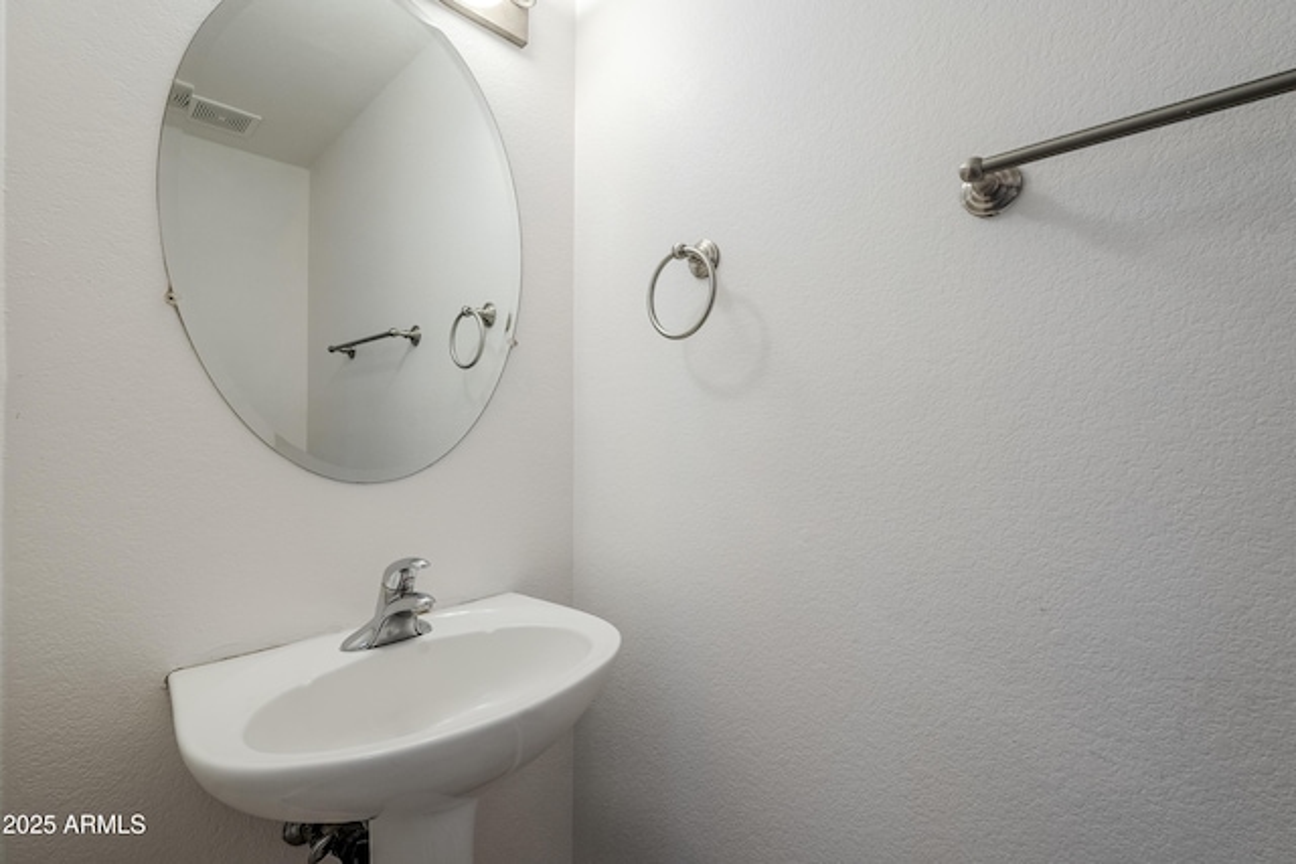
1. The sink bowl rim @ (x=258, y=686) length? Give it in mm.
close to 523 mm
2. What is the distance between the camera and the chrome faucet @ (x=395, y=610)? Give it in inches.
The camera is 36.5 in from the chrome faucet @ (x=395, y=610).
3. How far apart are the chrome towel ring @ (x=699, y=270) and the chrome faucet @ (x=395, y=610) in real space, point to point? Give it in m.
Close to 0.669 m.
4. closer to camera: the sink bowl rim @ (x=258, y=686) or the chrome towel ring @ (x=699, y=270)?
the sink bowl rim
